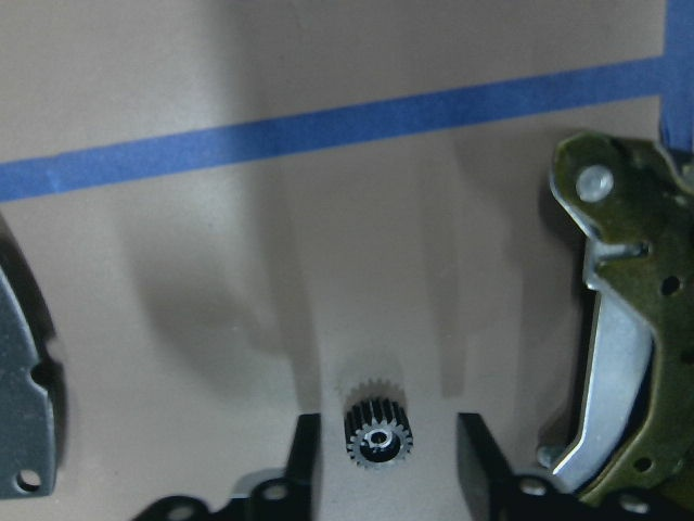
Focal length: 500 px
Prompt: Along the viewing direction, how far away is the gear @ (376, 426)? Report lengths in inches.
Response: 6.3 inches

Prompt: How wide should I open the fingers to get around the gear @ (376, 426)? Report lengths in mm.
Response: 20 millimetres

